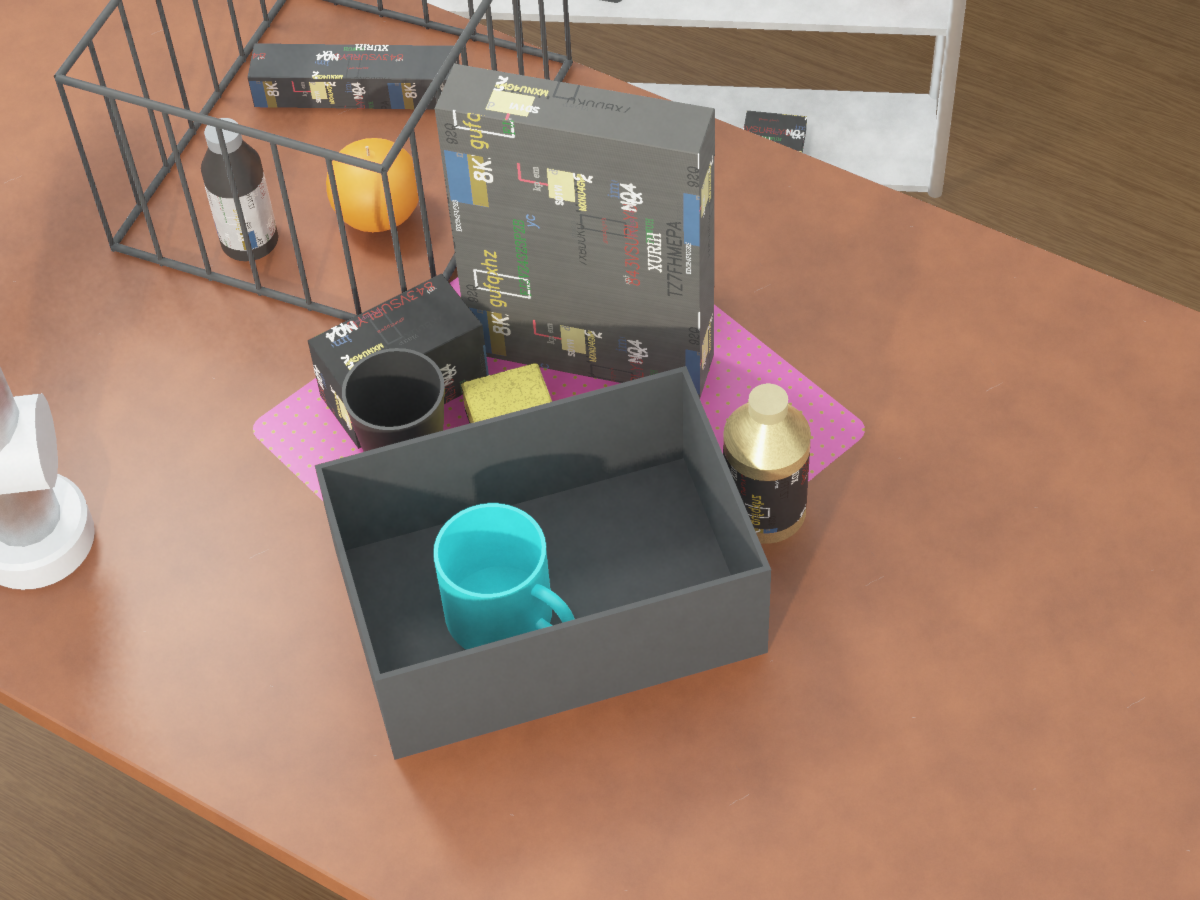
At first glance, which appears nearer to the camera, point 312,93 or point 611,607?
point 611,607

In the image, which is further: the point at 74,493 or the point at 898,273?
the point at 898,273

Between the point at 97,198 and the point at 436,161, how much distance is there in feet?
1.02

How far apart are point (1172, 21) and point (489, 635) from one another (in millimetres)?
2137

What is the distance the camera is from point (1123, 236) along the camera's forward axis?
10.505ft

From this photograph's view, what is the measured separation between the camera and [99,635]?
1.78 metres

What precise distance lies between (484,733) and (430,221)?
0.53m

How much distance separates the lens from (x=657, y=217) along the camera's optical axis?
1.72 m

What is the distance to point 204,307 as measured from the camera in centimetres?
197.2

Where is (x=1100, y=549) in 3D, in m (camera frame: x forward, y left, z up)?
(1.789, -0.399, -0.079)

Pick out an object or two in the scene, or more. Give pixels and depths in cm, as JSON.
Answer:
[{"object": "box", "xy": [344, 75], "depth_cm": 207.5}, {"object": "mug", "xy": [493, 566], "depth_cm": 179.2}]

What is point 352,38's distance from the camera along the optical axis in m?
2.16

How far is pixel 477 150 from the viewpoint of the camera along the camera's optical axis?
1712mm

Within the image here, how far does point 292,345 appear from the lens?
6.374 ft

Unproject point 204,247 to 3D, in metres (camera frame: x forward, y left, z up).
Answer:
(1.955, 0.345, 0.177)

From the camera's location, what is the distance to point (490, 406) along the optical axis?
1.85 metres

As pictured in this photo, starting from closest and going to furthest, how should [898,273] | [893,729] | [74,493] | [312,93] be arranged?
[893,729] → [74,493] → [898,273] → [312,93]

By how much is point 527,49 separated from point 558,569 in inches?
23.06
